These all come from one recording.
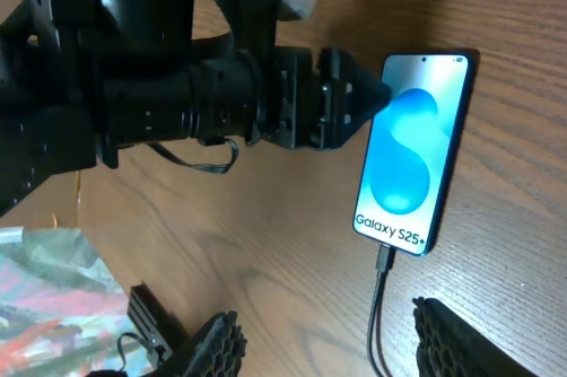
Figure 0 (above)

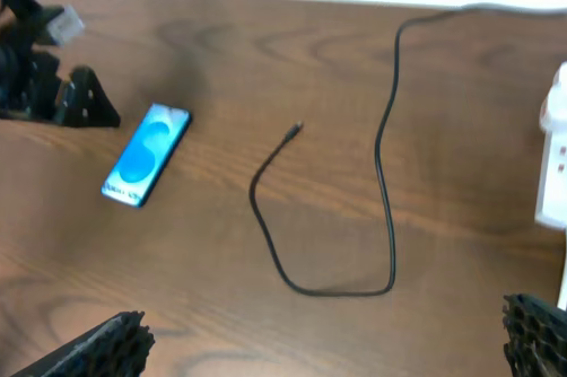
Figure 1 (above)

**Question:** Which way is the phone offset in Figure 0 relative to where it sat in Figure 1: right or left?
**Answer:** Right

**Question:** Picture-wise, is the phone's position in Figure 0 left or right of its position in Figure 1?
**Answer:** Right

